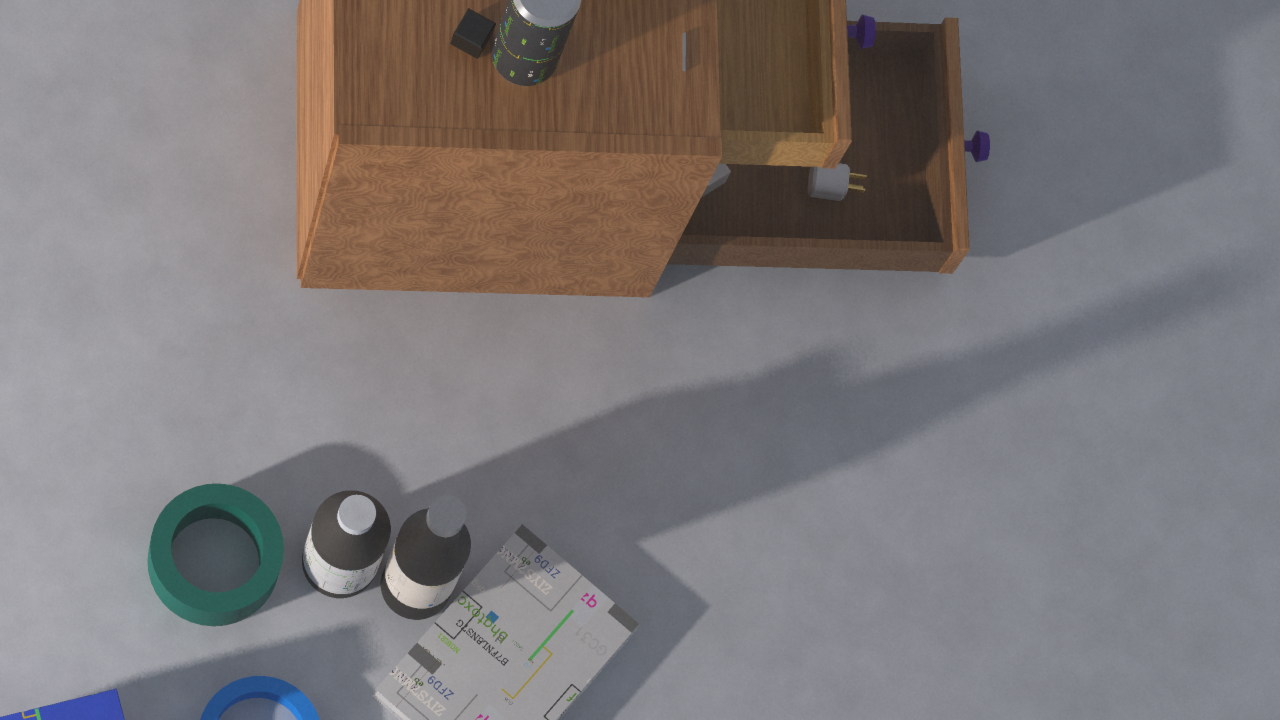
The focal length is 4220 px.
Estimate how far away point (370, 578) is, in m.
3.512
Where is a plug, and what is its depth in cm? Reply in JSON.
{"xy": [832, 182], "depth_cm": 366.7}
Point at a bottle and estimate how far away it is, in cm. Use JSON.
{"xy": [427, 559], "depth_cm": 339.1}
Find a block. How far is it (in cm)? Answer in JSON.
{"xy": [473, 33], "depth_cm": 329.3}
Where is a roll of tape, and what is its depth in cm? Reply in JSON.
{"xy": [230, 510], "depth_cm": 351.0}
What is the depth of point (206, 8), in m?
3.675
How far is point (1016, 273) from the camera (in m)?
3.721
